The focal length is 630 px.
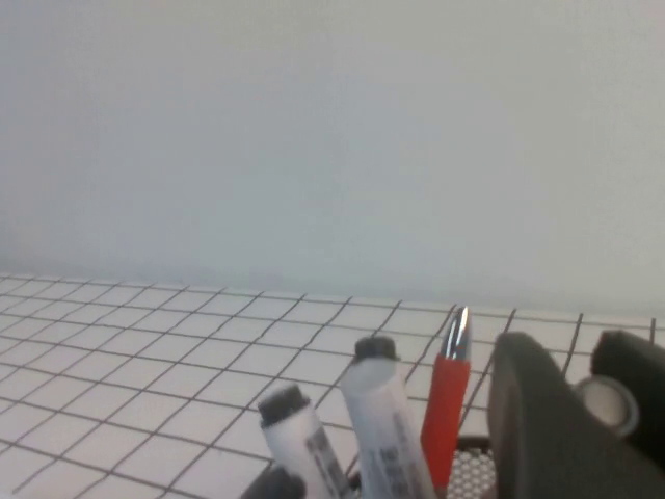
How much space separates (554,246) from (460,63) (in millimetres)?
153

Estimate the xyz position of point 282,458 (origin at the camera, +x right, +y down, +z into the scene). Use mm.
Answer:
(-11, 53, 164)

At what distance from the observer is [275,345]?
51.0cm

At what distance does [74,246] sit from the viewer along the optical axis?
28.26 inches

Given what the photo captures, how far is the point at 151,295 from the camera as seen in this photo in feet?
2.157

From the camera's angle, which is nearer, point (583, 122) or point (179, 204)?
point (583, 122)

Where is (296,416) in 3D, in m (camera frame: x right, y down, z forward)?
(-0.007, 0.043, 0.169)

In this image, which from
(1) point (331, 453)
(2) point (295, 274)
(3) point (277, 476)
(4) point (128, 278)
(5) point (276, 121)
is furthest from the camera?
(4) point (128, 278)

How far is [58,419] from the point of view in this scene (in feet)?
1.501

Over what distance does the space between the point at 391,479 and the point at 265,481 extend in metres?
0.031

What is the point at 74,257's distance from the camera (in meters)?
0.726

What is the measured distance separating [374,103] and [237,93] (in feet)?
0.414

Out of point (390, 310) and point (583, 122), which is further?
point (390, 310)

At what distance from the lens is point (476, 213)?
0.493 meters

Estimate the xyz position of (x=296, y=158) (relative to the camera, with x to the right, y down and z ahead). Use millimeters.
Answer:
(-24, -85, 543)

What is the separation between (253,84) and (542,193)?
0.251m

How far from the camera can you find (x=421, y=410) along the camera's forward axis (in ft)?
1.316

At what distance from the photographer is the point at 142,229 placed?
2.165 feet

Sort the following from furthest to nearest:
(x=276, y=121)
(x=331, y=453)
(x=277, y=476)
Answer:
(x=276, y=121) > (x=331, y=453) > (x=277, y=476)

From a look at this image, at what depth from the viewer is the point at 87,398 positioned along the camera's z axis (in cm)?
47.8

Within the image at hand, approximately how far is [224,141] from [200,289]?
16.5cm

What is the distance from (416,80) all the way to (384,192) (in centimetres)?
9.5

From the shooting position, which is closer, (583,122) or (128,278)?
(583,122)
